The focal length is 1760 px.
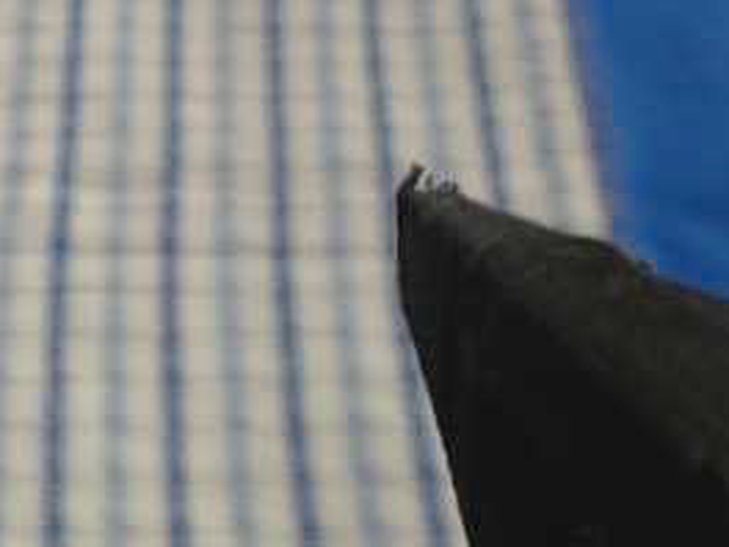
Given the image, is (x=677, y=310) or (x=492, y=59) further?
(x=492, y=59)

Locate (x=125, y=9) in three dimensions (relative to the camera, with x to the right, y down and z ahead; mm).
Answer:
(-66, -73, 482)

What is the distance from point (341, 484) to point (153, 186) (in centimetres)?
9.9

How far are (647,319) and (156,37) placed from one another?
0.368 metres

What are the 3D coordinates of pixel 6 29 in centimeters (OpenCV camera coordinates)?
(-9.7, -6.7, 47.2)

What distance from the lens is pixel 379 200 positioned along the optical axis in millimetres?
442

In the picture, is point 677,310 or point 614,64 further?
point 614,64

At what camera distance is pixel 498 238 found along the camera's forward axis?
0.142 meters

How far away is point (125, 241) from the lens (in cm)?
42.5

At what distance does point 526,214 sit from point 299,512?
107 millimetres

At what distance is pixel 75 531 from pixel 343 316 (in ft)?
0.280

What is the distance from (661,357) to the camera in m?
0.114

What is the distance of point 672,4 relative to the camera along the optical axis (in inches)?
19.79

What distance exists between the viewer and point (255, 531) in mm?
373

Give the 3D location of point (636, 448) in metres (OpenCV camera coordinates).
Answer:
(0.016, 0.010, 0.105)

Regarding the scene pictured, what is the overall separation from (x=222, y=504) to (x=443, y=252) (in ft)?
0.781

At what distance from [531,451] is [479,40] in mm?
356

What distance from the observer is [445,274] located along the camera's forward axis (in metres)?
0.147

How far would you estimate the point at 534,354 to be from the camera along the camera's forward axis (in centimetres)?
12.4

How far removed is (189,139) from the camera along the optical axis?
17.74 inches
